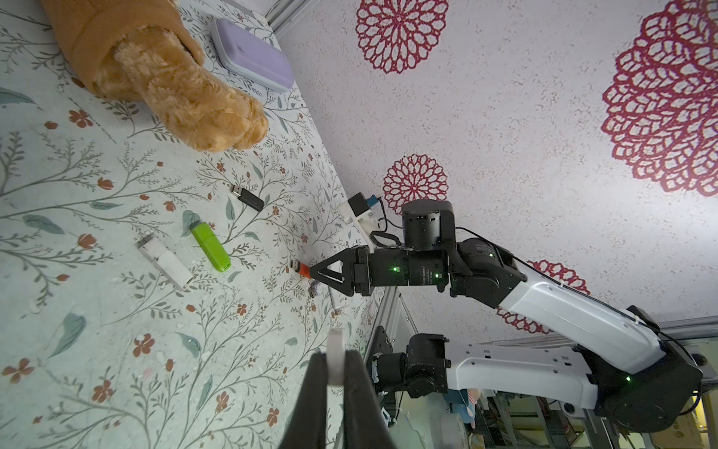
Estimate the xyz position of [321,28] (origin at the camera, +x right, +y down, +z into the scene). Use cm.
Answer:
(-5.3, -47.8, 66.0)

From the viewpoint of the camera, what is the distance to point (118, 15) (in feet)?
0.658

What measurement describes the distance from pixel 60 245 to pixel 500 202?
78.8cm

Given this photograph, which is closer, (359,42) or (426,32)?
(426,32)

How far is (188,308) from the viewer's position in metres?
0.265

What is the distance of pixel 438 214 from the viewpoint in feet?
1.091

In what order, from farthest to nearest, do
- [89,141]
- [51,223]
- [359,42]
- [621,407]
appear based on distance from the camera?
[359,42] > [621,407] > [89,141] > [51,223]

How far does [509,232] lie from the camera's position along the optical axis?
671mm

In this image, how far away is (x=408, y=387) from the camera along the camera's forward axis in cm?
47.1

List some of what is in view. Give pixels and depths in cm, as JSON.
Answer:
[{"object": "red drive", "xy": [299, 267], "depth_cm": 42.8}, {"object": "small white cover", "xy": [335, 340], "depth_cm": 8.9}, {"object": "white drive", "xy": [165, 257], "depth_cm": 25.7}]

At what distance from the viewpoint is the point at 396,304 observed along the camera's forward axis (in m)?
0.762

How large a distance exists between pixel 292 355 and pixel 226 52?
457 mm

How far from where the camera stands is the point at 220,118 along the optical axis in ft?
0.748

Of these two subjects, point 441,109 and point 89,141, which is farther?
point 441,109

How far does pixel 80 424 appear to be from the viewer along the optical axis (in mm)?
178

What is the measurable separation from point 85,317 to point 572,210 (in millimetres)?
875

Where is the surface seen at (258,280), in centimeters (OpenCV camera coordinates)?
(-11.7, 7.6, 35.4)

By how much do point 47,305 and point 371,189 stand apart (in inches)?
26.12
